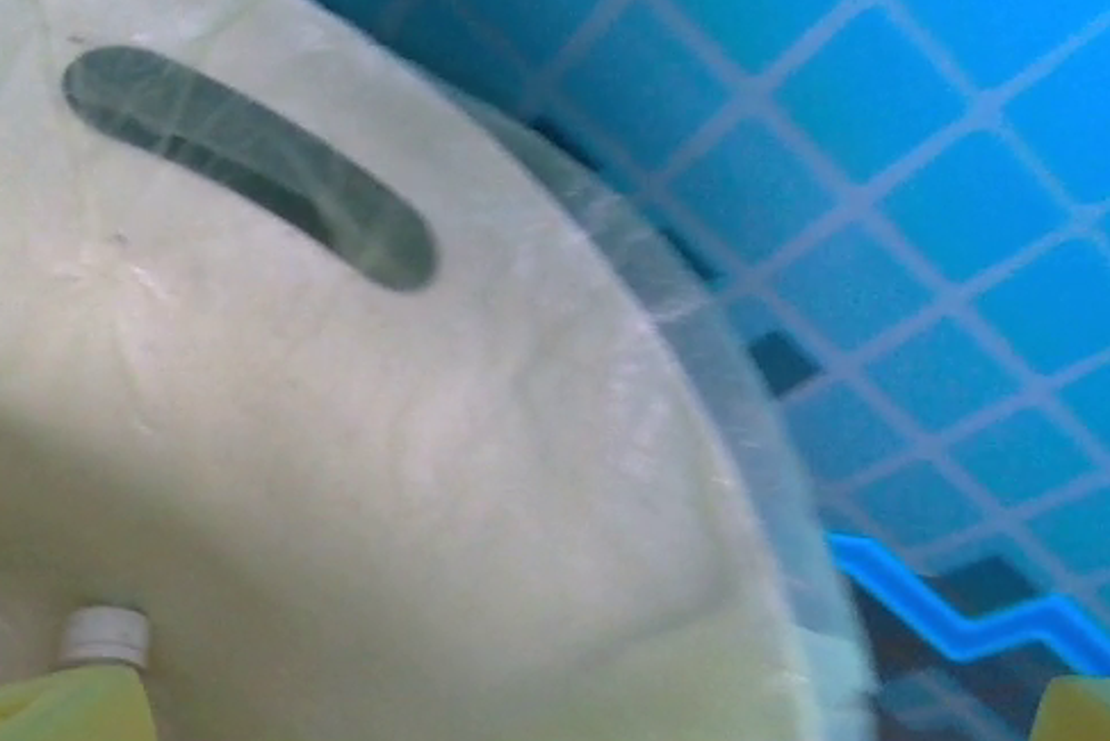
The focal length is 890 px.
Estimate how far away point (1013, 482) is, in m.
0.260
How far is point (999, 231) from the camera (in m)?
0.213
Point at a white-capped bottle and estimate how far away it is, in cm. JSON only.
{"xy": [105, 639], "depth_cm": 32.7}
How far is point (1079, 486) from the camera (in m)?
0.255
